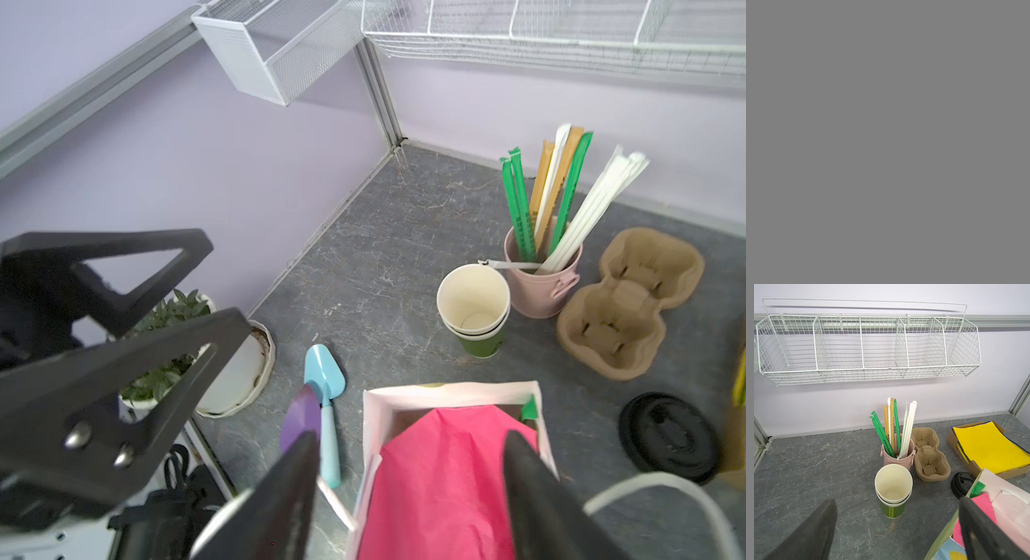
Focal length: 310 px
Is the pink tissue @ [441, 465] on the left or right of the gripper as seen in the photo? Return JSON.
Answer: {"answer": "right"}
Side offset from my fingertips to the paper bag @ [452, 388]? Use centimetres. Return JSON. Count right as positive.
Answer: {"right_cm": 2.9}
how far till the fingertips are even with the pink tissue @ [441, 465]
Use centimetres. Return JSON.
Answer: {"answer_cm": 6.8}
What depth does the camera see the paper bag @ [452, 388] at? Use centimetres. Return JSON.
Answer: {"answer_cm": 20.3}
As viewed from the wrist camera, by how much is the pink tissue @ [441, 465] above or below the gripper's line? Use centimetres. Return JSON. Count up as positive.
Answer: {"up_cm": -11.3}
